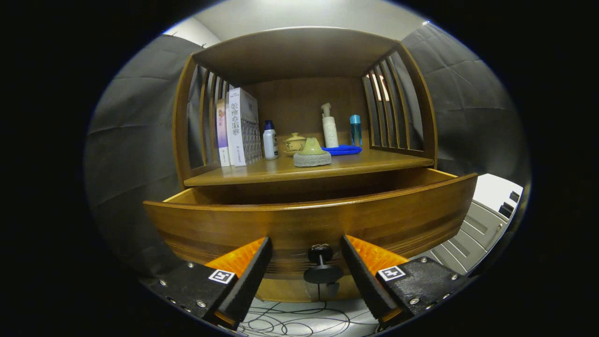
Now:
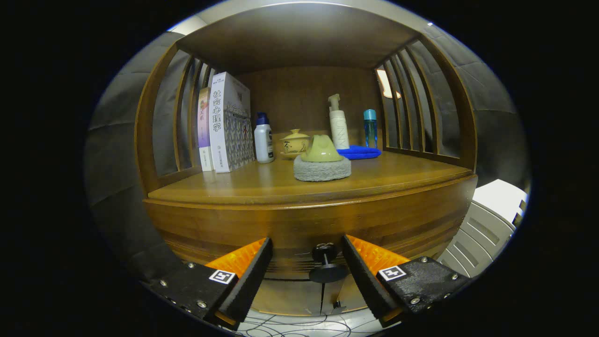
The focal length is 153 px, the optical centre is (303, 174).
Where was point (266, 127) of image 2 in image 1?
[272, 131]
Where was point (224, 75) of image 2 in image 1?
[239, 90]
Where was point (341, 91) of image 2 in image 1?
[333, 99]
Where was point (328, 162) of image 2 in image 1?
[315, 154]
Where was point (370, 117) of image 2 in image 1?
[356, 121]
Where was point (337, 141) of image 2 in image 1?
[328, 141]
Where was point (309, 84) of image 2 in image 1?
[306, 94]
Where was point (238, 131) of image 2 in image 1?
[251, 134]
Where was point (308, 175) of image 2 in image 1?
[302, 162]
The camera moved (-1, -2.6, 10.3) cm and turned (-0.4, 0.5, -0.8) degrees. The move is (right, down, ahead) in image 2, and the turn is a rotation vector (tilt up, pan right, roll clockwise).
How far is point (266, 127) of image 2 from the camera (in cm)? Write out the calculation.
In image 1: (272, 131)
Lens distortion: too large to triangulate
Estimated depth ~ 33.0 cm
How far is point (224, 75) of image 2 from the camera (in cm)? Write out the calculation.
In image 1: (239, 90)
Lens distortion: too large to triangulate
Estimated depth ~ 21.5 cm
